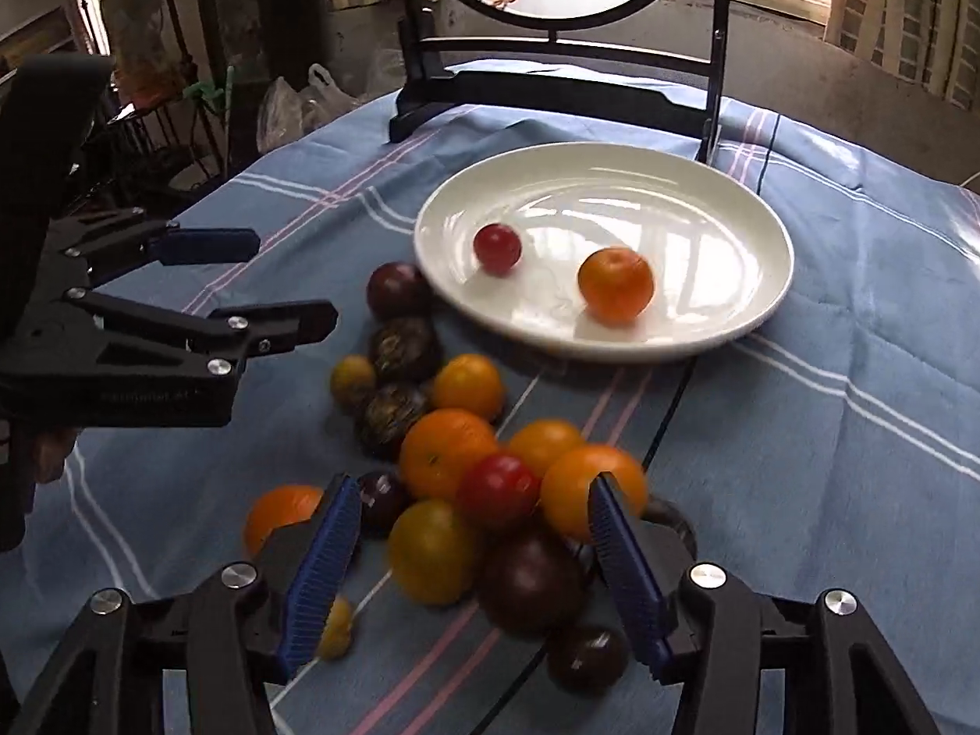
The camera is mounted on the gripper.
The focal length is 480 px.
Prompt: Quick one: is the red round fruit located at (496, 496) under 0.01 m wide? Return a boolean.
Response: false

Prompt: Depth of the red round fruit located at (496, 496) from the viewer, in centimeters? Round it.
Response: 16

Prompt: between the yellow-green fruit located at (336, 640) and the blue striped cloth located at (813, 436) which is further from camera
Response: blue striped cloth

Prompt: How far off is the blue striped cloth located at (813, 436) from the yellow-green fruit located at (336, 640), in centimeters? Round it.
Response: 25

